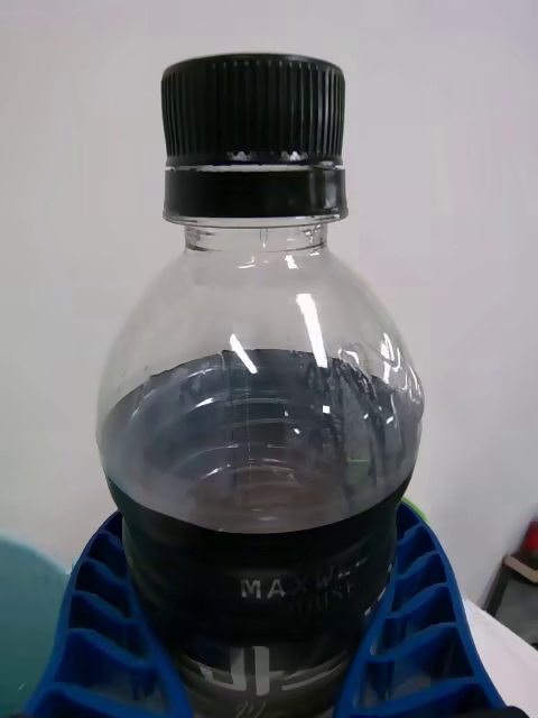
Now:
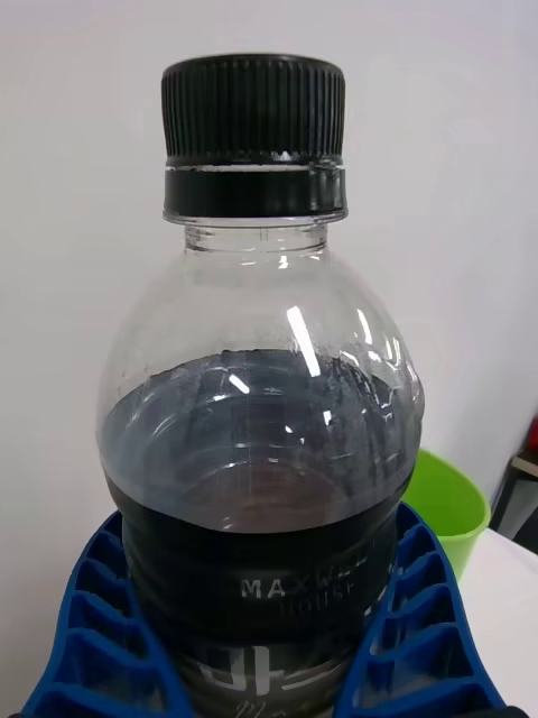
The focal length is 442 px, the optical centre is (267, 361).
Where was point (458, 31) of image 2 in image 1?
[440, 213]
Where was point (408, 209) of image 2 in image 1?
[399, 316]
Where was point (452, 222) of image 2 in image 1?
[436, 330]
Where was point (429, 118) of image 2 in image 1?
[418, 261]
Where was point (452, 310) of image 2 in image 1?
[436, 395]
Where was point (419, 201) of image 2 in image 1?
[408, 312]
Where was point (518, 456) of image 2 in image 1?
[512, 555]
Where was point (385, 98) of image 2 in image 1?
[385, 248]
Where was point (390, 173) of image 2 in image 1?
[387, 292]
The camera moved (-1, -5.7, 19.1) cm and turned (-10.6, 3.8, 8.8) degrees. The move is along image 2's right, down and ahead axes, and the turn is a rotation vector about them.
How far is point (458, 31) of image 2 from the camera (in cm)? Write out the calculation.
In image 1: (440, 213)
Lens distortion: small
Corrected for the turn = (440, 213) rotated by (10.6, -3.8, -8.8) degrees = (388, 95)
Shift in x = 388 - 458 = -70 px
Pixels from centre = 388 - 267 = 121 px
Depth = (focal length · move right - pixels from centre · move ahead) / shift = (442 · (-1) - 121 · 19.1) / (-70) = (-442 - 2311.1) / (-70) = -2753.1 / (-70) = 39.3 cm
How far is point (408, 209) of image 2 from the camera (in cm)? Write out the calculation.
In image 1: (399, 316)
Lens distortion: small
Corrected for the turn = (399, 316) rotated by (10.6, -3.8, -8.8) degrees = (357, 214)
Shift in x = 357 - 408 = -51 px
Pixels from centre = 357 - 267 = 90 px
Depth = (focal length · move right - pixels from centre · move ahead) / shift = (442 · (-1) - 90 · 19.1) / (-51) = (-442 - 1719) / (-51) = -2161 / (-51) = 42.4 cm
